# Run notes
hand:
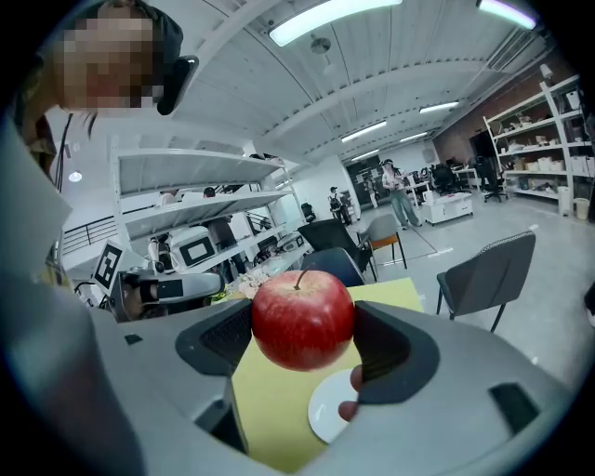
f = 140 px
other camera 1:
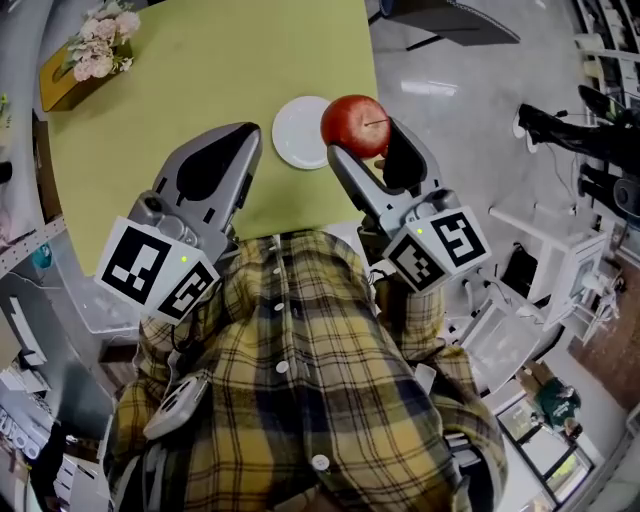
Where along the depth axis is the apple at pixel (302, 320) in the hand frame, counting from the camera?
about 0.07 metres
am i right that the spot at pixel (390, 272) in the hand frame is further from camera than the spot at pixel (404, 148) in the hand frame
no
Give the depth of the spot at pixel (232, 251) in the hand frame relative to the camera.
about 1.02 metres
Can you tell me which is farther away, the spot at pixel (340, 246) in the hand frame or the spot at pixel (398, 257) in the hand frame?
the spot at pixel (398, 257) in the hand frame
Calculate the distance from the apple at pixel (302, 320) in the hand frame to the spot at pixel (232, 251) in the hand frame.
about 1.10 metres
